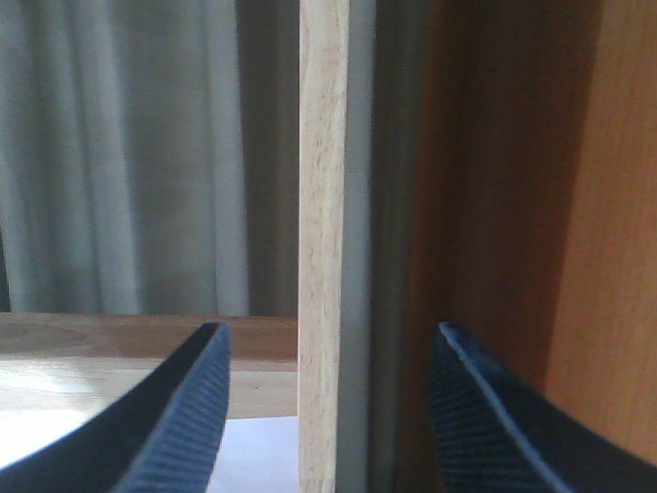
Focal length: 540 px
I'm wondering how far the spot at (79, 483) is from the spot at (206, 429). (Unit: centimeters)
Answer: 3.6 cm
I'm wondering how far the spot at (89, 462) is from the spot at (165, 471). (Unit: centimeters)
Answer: 1.4 cm
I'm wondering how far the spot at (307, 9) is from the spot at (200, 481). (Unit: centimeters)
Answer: 12.4 cm
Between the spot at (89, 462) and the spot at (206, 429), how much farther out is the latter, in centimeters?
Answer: 3.0 cm
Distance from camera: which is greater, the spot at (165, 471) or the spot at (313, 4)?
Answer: the spot at (313, 4)
